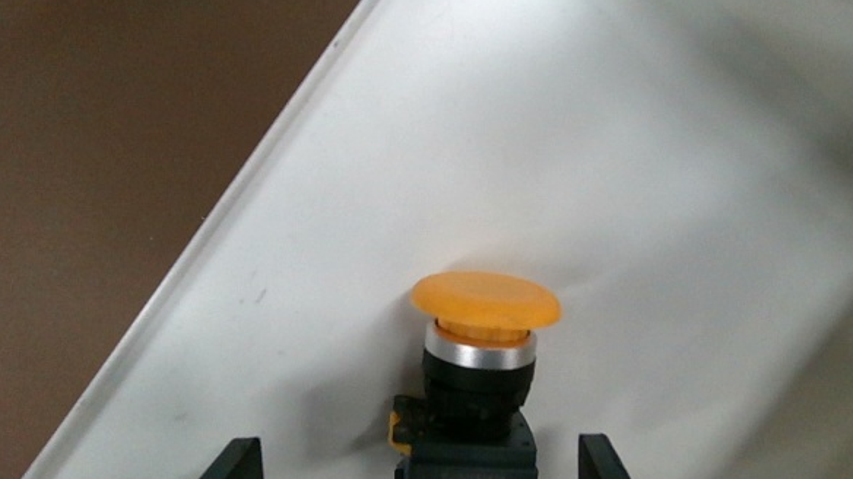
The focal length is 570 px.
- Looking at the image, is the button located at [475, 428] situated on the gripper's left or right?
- right
